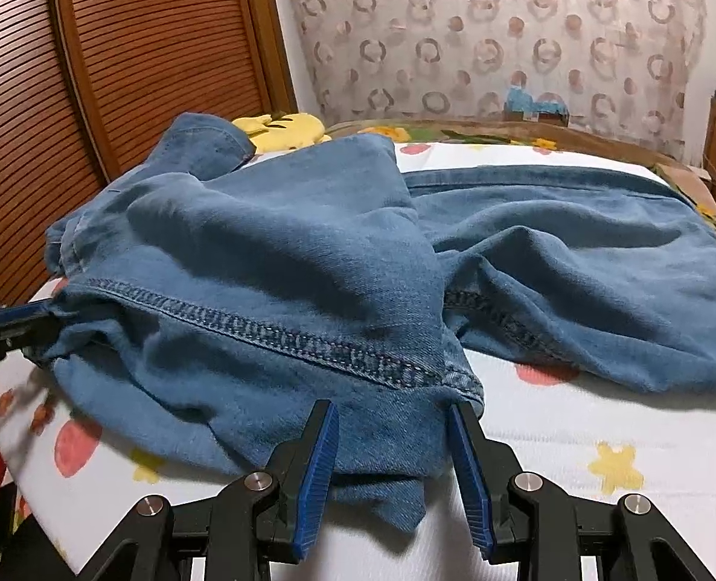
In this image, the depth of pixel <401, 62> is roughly 178 centimetres.
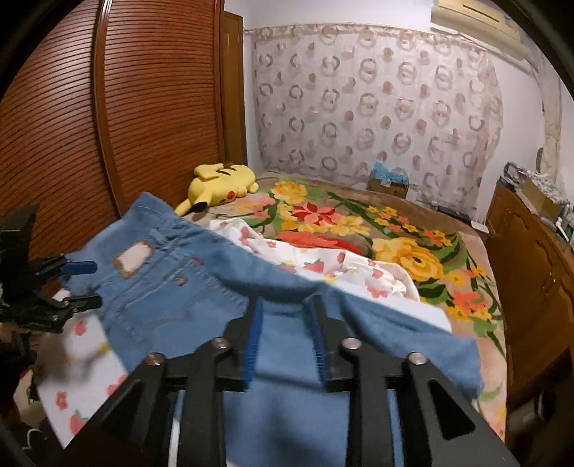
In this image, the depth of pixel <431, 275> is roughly 63 centimetres.
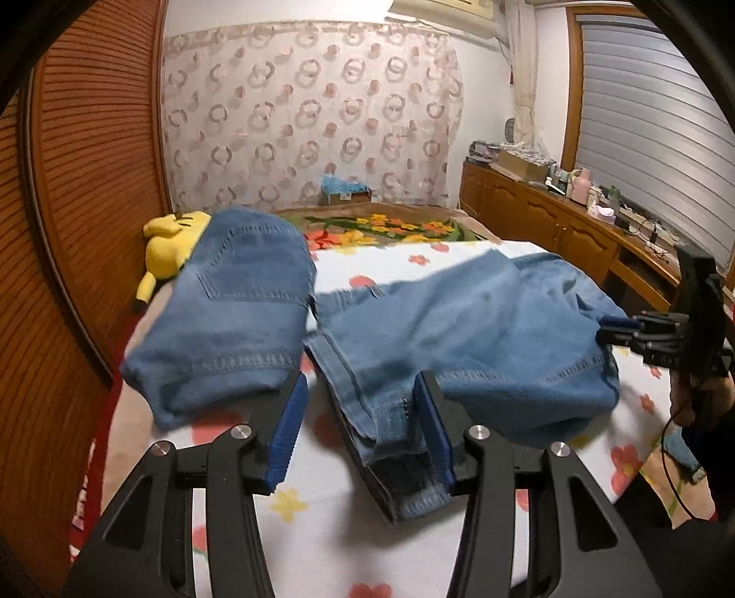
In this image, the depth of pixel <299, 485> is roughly 17 centimetres.
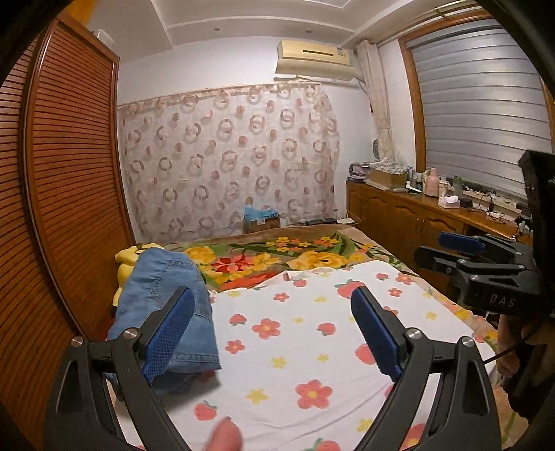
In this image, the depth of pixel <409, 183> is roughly 161 centimetres.
